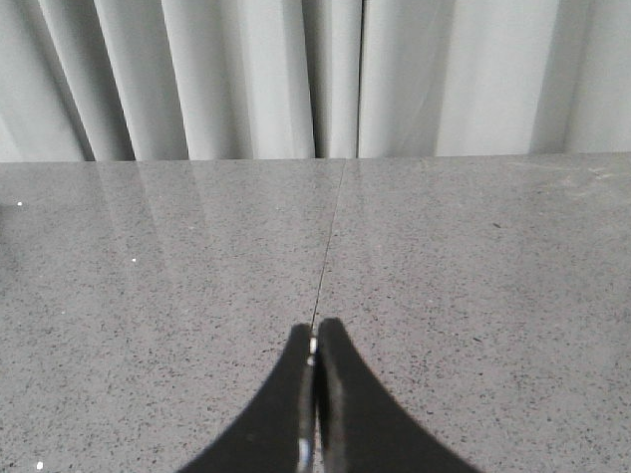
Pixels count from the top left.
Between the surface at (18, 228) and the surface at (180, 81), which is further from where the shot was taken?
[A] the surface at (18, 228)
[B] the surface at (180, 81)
[B] the surface at (180, 81)
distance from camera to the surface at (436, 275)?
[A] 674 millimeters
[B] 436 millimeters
[B] 436 millimeters
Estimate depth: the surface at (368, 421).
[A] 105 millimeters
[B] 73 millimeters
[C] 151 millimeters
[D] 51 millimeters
[B] 73 millimeters
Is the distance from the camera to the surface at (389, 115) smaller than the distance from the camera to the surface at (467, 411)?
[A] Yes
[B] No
[B] No
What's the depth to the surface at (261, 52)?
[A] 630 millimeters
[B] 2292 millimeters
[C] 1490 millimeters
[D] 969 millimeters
[A] 630 millimeters
